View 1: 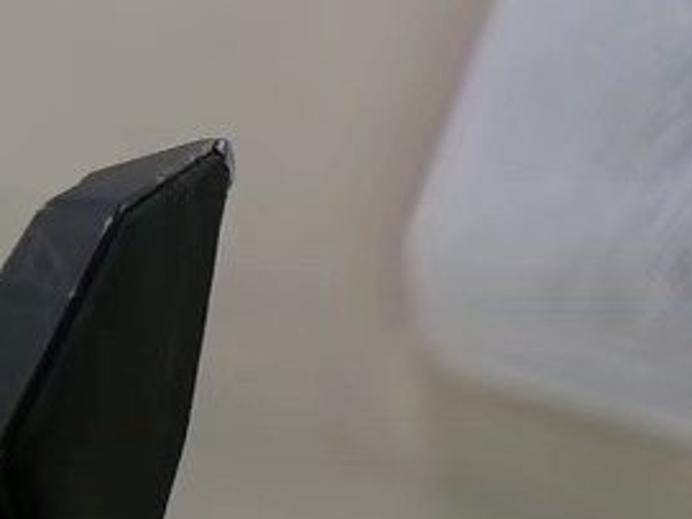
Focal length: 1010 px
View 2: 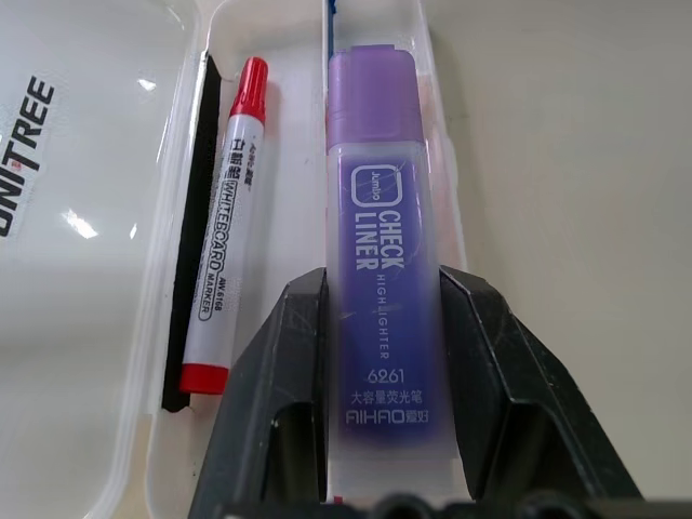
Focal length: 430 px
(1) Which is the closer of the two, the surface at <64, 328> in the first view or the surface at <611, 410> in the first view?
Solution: surface at <64, 328> in the first view
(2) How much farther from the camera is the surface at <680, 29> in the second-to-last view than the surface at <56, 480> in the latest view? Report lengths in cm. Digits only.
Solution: 8.4
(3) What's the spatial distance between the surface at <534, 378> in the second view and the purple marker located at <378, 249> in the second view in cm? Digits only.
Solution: 3.8
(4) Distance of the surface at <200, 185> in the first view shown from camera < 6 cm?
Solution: Nope
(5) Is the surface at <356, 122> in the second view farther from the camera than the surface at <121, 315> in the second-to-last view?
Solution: Yep
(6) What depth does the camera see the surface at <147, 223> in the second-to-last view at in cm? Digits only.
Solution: 8.1
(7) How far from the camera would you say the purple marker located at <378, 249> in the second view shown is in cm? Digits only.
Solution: 8.7
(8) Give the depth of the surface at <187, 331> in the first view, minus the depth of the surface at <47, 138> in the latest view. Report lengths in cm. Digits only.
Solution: -3.4
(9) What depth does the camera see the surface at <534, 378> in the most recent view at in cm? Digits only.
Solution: 6.1
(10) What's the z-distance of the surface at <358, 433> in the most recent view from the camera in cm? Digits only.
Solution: 7.7
